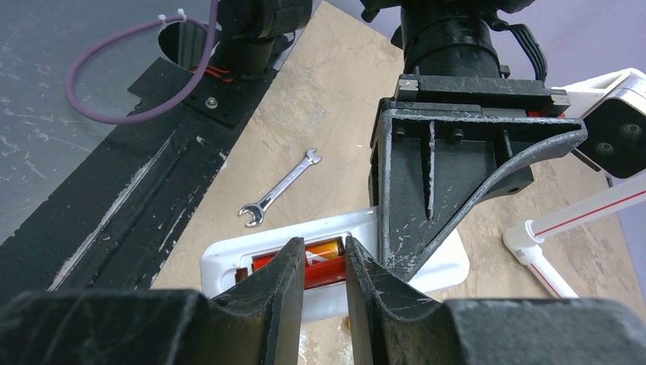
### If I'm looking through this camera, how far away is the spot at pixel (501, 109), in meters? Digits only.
0.174

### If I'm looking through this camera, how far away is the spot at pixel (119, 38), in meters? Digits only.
0.379

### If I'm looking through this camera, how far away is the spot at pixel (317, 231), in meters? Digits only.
0.170

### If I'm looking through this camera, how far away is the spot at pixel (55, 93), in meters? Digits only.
0.322

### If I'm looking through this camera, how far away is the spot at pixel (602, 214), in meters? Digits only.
0.370

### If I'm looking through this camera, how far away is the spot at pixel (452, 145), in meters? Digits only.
0.172

